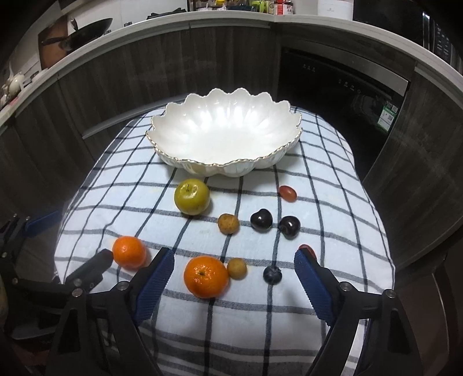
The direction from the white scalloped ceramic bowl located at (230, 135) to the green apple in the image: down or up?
Down.
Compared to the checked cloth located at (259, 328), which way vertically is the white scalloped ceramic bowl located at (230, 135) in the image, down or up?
Up.
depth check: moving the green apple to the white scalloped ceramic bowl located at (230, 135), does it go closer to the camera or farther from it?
Farther.
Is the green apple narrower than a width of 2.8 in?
Yes.
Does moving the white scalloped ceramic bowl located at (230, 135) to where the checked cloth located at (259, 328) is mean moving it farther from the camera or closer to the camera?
Closer.
